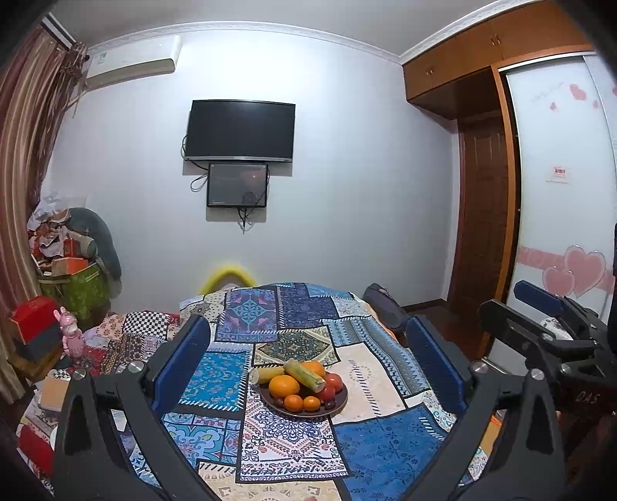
[INFO] the dark round plate at (339, 407) distance from viewpoint (m): 0.39
[INFO] the patchwork-covered table at (378, 378) z distance from camera (m): 0.48
[INFO] depth reading for the TV at (241, 131) (m): 1.36
[INFO] the surface at (432, 190) depth (m): 1.98
[INFO] straight-line distance the surface at (354, 182) to the dark round plate at (339, 407) (m): 1.59
[INFO] closest between the surface at (257, 197) and the surface at (454, 150): surface at (257, 197)
